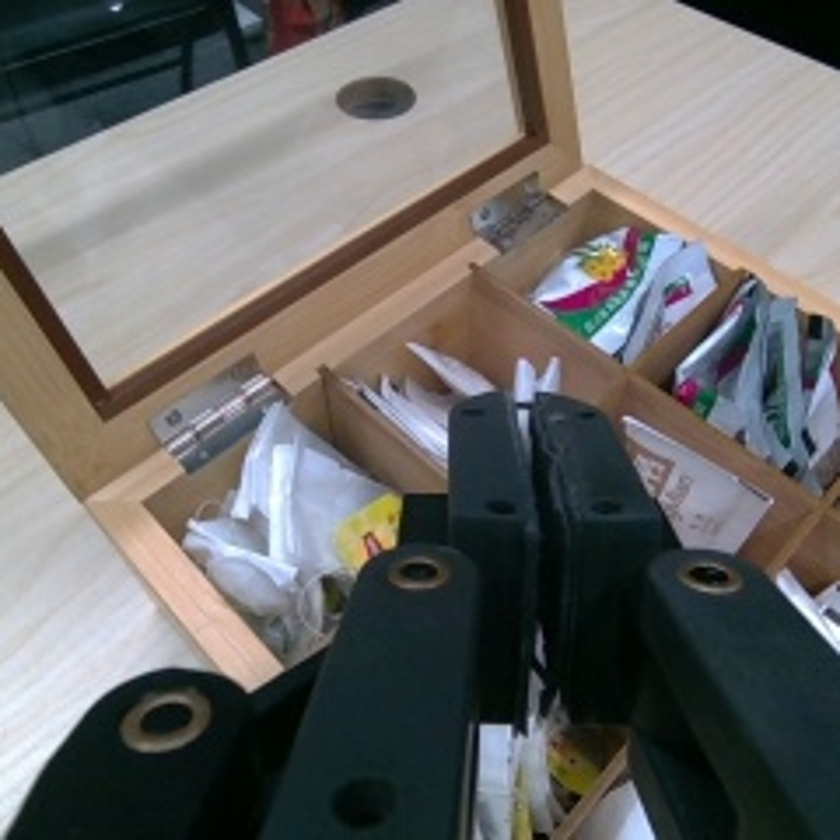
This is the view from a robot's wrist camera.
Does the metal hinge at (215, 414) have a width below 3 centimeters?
yes
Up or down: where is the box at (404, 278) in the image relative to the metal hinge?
up
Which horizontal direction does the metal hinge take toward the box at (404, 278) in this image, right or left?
right
